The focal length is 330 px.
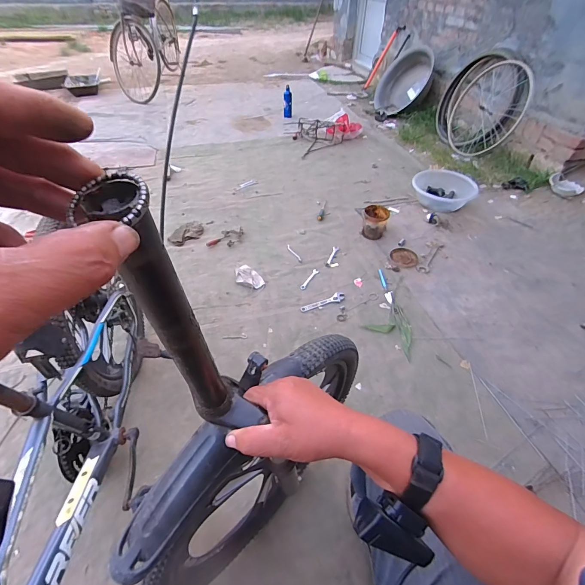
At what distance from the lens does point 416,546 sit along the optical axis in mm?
298

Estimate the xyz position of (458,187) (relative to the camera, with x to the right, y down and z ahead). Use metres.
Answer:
(0.958, -0.602, 1.902)

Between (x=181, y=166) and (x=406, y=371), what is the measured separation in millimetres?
1859

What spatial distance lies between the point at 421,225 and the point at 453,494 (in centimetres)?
165.3

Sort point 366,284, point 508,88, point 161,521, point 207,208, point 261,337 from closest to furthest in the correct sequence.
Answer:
1. point 161,521
2. point 261,337
3. point 366,284
4. point 207,208
5. point 508,88

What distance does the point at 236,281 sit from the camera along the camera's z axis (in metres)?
1.404

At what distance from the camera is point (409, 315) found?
1304 mm

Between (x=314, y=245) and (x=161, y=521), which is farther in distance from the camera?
(x=314, y=245)

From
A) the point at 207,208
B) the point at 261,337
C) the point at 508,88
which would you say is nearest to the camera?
the point at 261,337

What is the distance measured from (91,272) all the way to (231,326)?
1.136 metres

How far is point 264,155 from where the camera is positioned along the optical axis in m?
2.304

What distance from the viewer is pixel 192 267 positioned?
1.545 meters

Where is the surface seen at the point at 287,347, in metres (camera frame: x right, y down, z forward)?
(-0.016, 0.196, 1.176)

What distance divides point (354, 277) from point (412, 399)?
607mm

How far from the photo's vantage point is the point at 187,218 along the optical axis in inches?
68.48

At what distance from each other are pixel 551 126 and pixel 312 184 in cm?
156.4

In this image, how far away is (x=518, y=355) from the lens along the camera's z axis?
1.160 meters

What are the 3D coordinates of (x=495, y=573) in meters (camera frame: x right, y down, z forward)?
(0.171, 0.238, 0.280)

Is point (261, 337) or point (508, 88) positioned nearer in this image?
point (261, 337)

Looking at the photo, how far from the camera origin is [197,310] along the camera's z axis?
1.337 metres

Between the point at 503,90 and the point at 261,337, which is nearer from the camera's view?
the point at 261,337

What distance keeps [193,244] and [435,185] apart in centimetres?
145.4

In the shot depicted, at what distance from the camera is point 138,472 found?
0.892m
